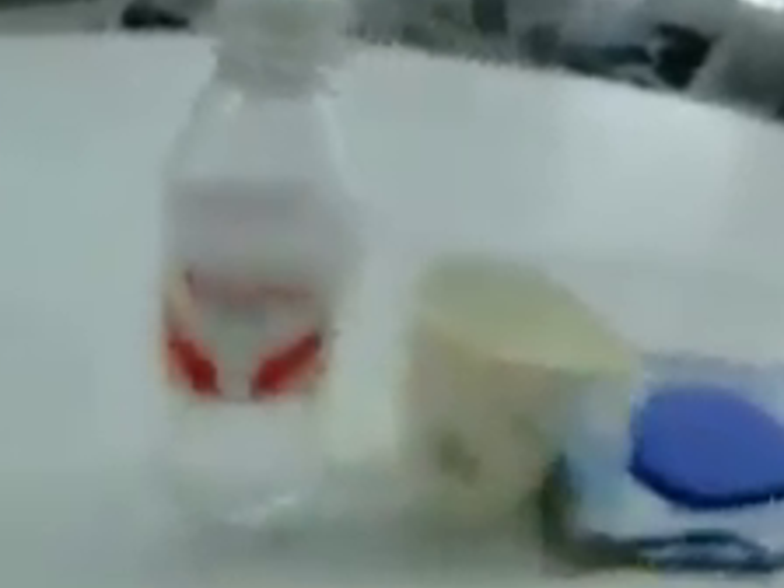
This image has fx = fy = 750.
What's the distance from my viewpoint to the paper cup located at [505, 341]?
(a) 3.9 inches
(b) 5.9 inches
(c) 13.9 inches
(d) 9.1 inches
=> d
Tell me the width of the paper cup located at [505, 341] in the real world.
(a) 1.0 inches
(b) 3.4 inches
(c) 0.5 inches
(d) 1.8 inches
=> b
